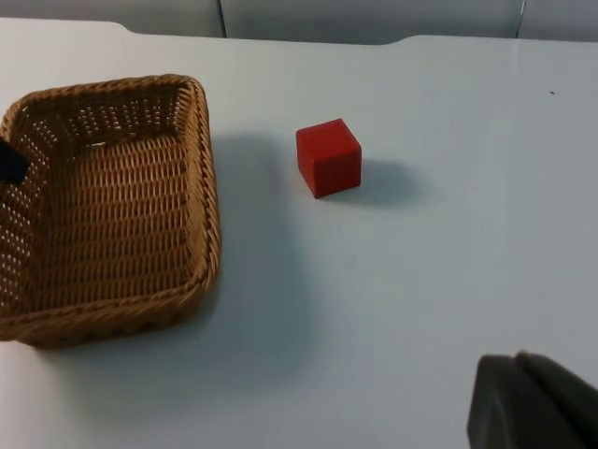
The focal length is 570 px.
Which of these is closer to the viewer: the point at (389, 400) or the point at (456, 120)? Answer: point at (389, 400)
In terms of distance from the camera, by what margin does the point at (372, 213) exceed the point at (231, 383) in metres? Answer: 0.109
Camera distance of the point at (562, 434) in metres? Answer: 0.088
